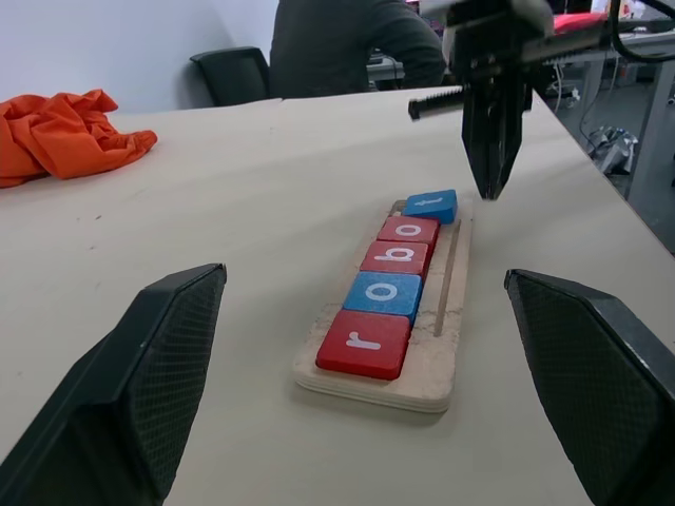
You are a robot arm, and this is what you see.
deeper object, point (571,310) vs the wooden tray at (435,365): The wooden tray at (435,365).
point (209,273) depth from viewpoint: 9.1 cm.
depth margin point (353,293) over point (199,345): 10.4 cm.
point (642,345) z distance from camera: 6.5 cm.
